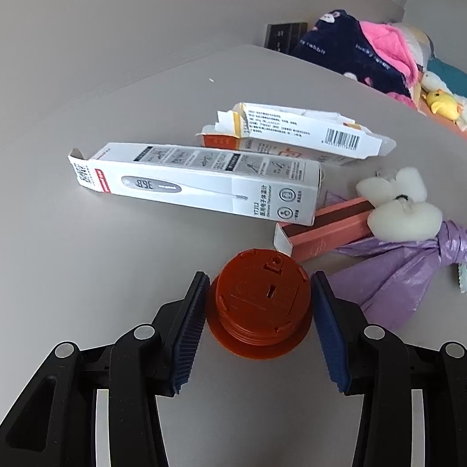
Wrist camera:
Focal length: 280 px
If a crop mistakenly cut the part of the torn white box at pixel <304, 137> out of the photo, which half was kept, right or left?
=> left
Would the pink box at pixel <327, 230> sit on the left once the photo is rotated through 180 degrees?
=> yes
